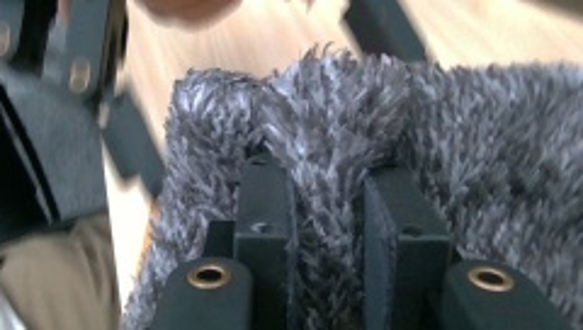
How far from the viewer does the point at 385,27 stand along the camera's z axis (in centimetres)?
15.0

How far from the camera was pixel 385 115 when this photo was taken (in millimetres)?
89

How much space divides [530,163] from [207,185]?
58 millimetres

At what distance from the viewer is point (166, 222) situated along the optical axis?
0.325 ft

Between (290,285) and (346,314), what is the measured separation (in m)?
0.017

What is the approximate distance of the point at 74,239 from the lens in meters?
0.385

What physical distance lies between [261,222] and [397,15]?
97 mm

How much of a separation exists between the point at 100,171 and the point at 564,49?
3.579ft

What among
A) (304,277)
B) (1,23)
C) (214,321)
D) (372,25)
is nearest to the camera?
(214,321)

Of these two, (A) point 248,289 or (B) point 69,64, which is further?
(B) point 69,64

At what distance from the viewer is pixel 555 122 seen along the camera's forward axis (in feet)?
0.314

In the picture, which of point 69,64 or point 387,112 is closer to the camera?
point 387,112

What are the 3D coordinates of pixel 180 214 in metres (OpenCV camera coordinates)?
(-0.021, 0.009, 0.097)

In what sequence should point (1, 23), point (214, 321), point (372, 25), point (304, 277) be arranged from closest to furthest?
point (214, 321), point (304, 277), point (1, 23), point (372, 25)

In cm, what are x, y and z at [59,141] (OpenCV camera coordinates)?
(-57.6, -5.7, 128.0)

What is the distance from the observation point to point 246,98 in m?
0.092

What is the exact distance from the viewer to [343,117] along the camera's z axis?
8.9cm

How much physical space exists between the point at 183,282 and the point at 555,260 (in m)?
0.070

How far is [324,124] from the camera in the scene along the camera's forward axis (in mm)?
89

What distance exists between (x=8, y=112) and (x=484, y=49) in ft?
1.262

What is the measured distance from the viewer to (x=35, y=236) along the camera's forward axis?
1.257 ft

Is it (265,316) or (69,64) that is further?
(69,64)

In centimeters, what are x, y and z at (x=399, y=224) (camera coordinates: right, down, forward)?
(1.5, 0.8, 7.5)
